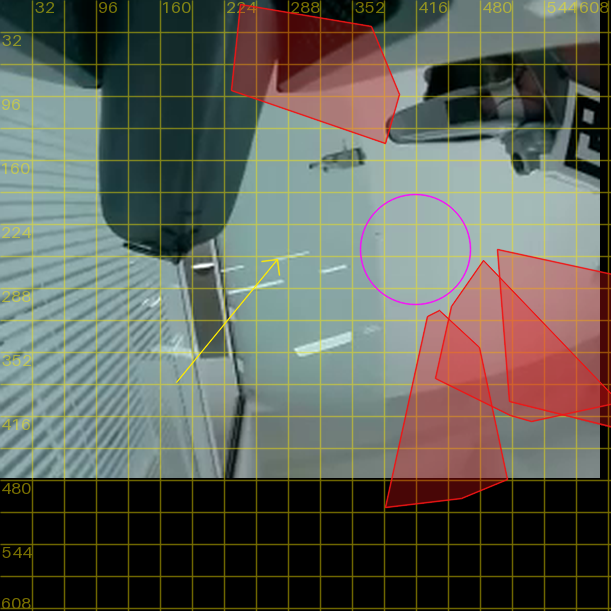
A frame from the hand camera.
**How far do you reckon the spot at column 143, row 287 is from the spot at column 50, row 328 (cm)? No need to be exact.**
Around 32 cm

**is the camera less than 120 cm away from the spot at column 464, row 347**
No

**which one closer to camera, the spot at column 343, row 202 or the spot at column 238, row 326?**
The spot at column 343, row 202

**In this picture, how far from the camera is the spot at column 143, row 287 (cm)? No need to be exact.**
Around 64 cm

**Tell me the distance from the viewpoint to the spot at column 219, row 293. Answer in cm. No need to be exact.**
Around 177 cm

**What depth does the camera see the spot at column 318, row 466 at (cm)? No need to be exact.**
Around 217 cm

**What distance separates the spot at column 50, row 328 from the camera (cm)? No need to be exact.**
Around 33 cm

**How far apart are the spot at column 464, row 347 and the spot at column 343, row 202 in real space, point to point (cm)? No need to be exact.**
Around 142 cm

